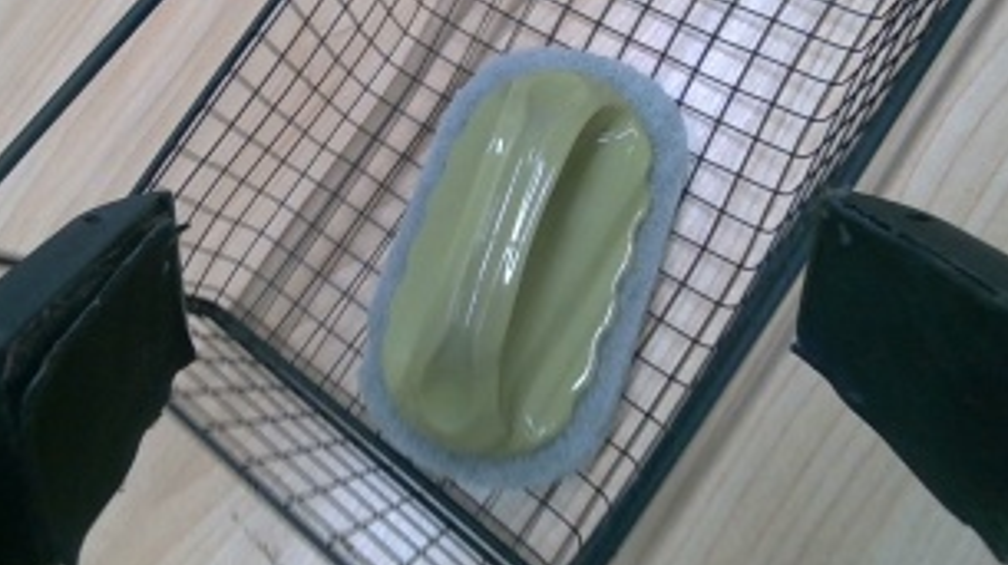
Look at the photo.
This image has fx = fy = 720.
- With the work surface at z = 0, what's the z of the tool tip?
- 12.9 cm
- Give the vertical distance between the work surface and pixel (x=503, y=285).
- 5.1 cm
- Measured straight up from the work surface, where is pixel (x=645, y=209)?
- 2.6 cm
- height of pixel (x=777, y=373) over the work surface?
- 0.0 cm
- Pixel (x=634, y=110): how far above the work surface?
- 3.0 cm
